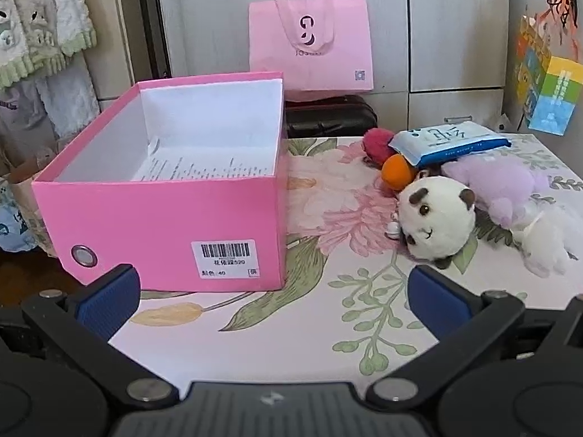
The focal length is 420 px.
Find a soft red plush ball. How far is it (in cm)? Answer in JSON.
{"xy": [375, 141], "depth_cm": 49.3}
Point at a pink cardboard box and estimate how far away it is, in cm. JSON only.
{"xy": [172, 185], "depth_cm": 29.6}
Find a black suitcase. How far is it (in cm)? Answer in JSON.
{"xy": [335, 116], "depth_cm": 104.3}
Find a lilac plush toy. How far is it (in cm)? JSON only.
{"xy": [504, 185], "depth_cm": 35.3}
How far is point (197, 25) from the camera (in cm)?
112.2
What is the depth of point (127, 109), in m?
0.511
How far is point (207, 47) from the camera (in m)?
1.152
